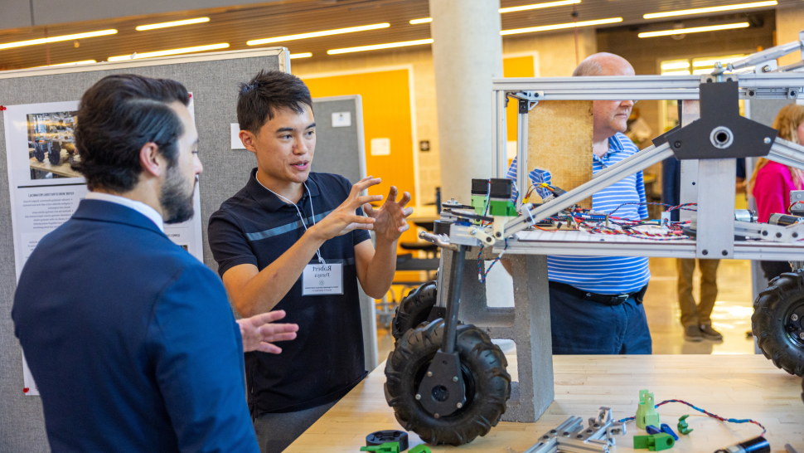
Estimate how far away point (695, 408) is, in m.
1.17
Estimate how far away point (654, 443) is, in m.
1.07
